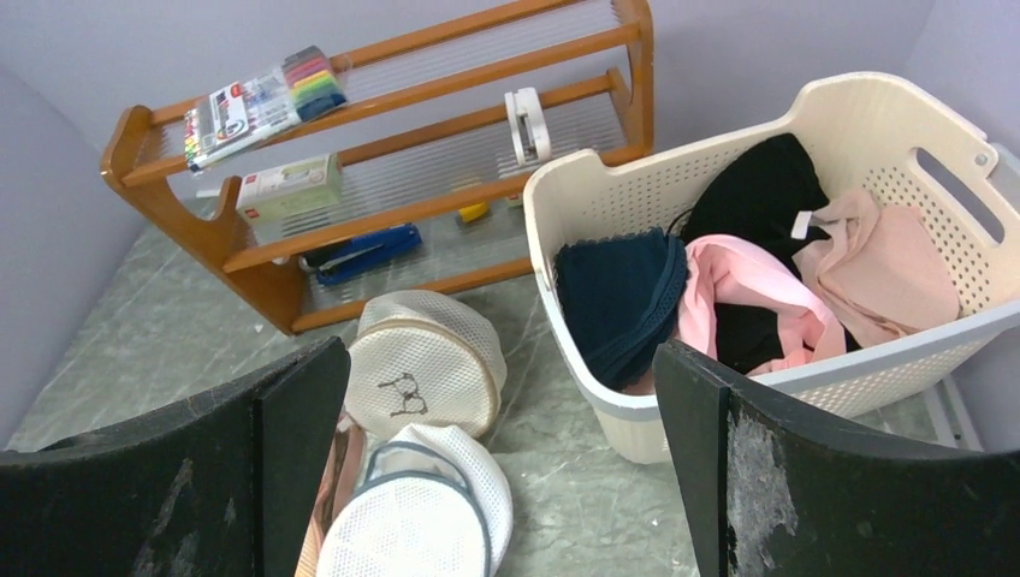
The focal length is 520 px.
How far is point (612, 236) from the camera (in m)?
0.593
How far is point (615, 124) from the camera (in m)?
0.610
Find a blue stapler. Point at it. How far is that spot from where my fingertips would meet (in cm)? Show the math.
Where the fingertips would meet: at (499, 351), depth ≈ 14.9 cm
Blue stapler: at (369, 249), depth ≈ 70.8 cm
Forward = object depth - fingertip depth = 70.8 - 14.9 = 55.9 cm
Right of the fingertips ≈ -19.7 cm
Down from the fingertips ≈ -6.8 cm
Distance = sqrt(forward^2 + right^2 + down^2) = sqrt(55.9^2 + (-19.7)^2 + (-6.8)^2) = 59.7 cm
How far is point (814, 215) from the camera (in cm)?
54.4
